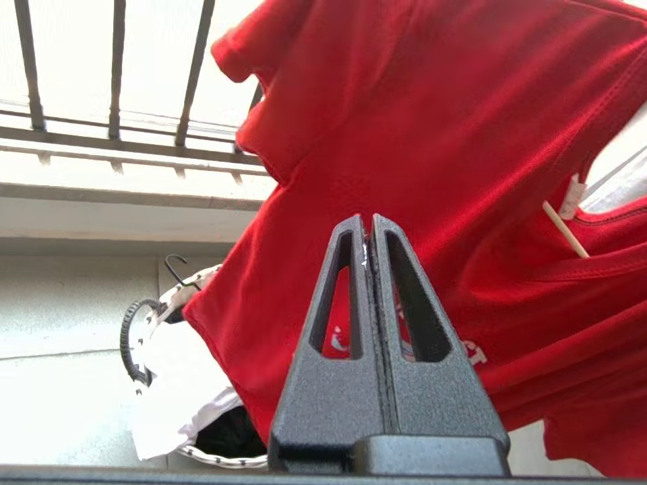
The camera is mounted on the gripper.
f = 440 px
Q: How far from the camera would you say the spot at pixel x=231, y=221 is?
[A] 426.0cm [B] 107.2cm [C] 213.6cm [D] 849.3cm
A: B
Q: depth of the spot at pixel x=67, y=111
[A] 399.6cm [B] 186.3cm [C] 86.9cm [D] 40.5cm
A: C
Q: What depth does the camera see the spot at pixel x=190, y=366 at?
[A] 44.1cm [B] 71.2cm [C] 27.3cm
A: B
Q: Is it more than 49cm from the camera to the spot at pixel x=30, y=277?
[A] Yes [B] No
A: A
Q: How much distance separates the camera from the spot at pixel x=75, y=343?
[A] 90.6cm [B] 22.9cm [C] 45.5cm
A: A
Q: Checking: how far is the spot at pixel x=189, y=374 from my camera right now?
[A] 230.9cm [B] 70.5cm [C] 155.4cm [D] 104.7cm
A: B
Q: Say whether the spot at pixel x=97, y=320 is located less than 50cm from the camera that shot this.
[A] No [B] Yes
A: A
